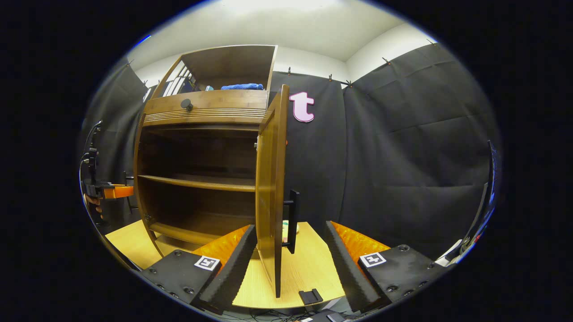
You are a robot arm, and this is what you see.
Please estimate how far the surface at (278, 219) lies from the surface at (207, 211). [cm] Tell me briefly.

The real-world distance between the surface at (278, 219) and the surface at (207, 211) is approximately 74.4 centimeters.

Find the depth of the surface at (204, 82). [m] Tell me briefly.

In camera coordinates, the surface at (204, 82) has a depth of 0.750 meters.

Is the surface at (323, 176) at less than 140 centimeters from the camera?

yes

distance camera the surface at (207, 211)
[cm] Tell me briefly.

Relative to the camera, the surface at (207, 211) sits at a depth of 71.3 centimeters.

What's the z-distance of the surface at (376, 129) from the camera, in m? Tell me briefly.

The estimated depth of the surface at (376, 129) from the camera is 0.815 meters.

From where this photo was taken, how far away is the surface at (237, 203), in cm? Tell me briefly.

The surface at (237, 203) is at a depth of 74.1 centimeters.

